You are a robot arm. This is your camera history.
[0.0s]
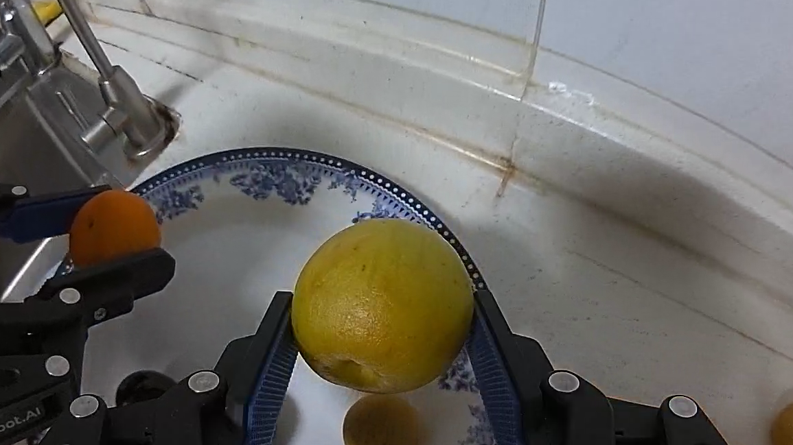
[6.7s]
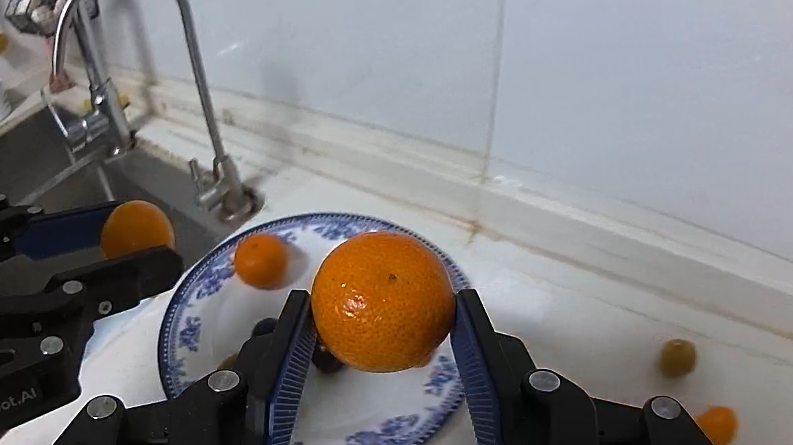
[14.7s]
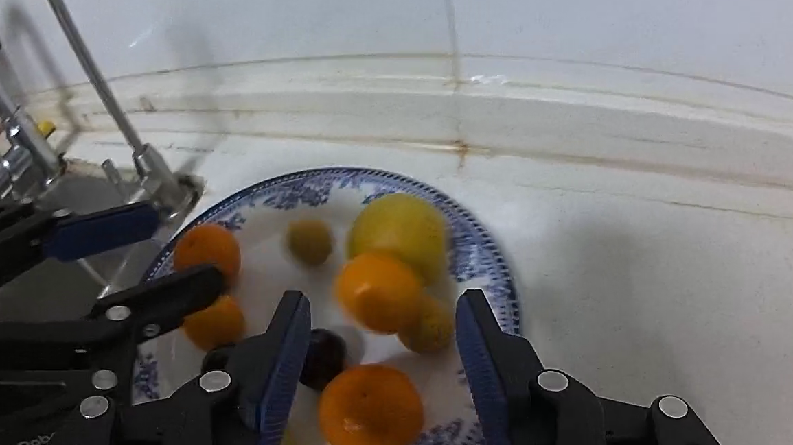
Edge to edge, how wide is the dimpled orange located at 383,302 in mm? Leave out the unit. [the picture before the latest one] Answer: 37
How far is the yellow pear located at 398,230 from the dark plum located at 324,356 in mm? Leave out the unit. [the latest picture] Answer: 63
